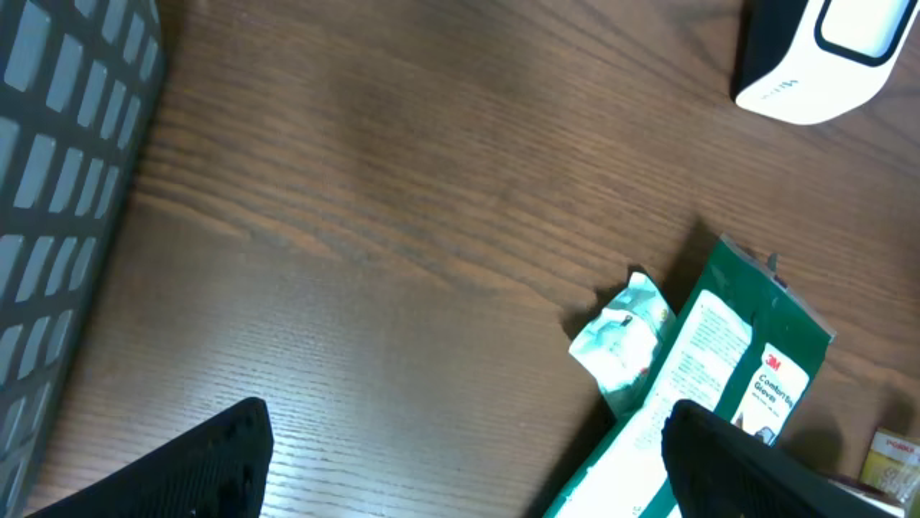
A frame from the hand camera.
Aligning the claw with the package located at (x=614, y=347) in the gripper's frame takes 10.6 cm right and 12.3 cm down.
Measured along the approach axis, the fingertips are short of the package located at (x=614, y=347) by 19.1 cm.
